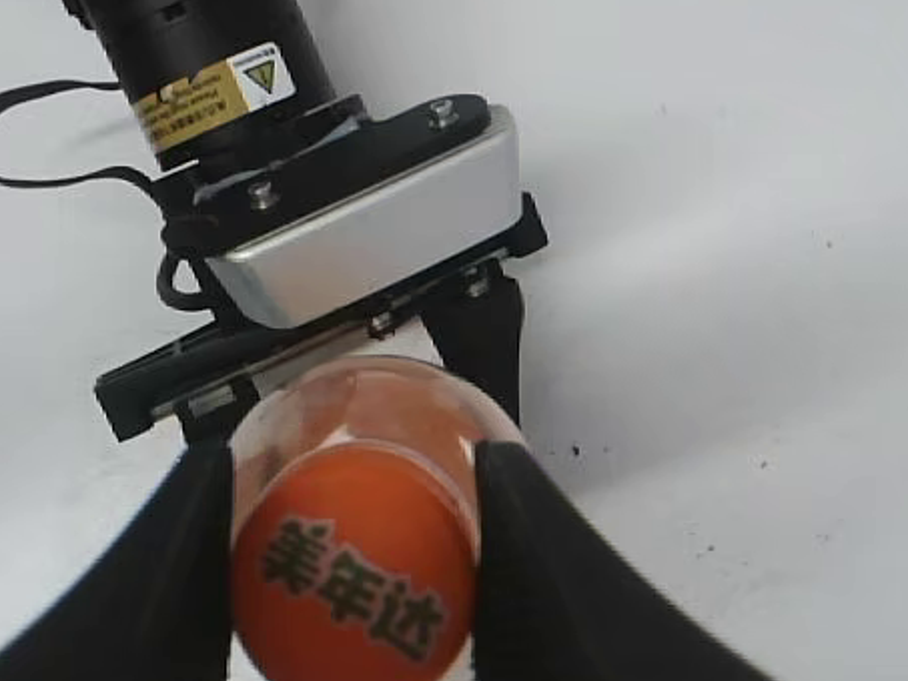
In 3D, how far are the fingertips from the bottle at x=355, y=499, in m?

The distance separating the bottle at x=355, y=499 from the fingertips is 0.013 m.

